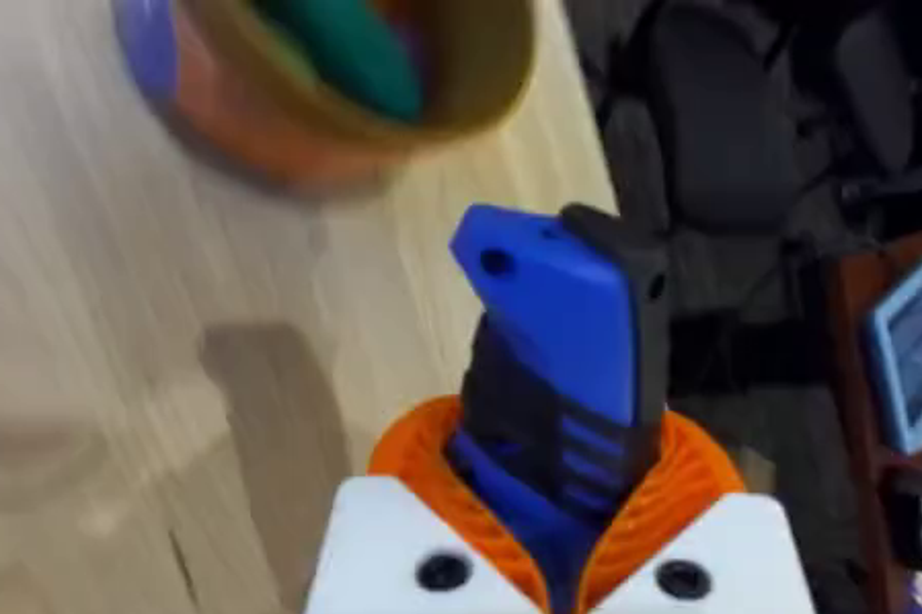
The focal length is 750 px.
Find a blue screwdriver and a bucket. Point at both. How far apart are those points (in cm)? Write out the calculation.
Blue screwdriver: pixel (551, 380), depth ≈ 16.2 cm
Bucket: pixel (292, 140), depth ≈ 27.4 cm
Difference across the image ≈ 12.5 cm
Depth difference = 27.4 − 16.2 = 11.2 cm
Straight-line distance = √(difference across the image² + depth difference²) = √(12.5² + 11.2²) = 16.8 cm
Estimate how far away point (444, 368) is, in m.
0.374
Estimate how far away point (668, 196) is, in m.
1.289
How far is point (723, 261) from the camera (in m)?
1.971
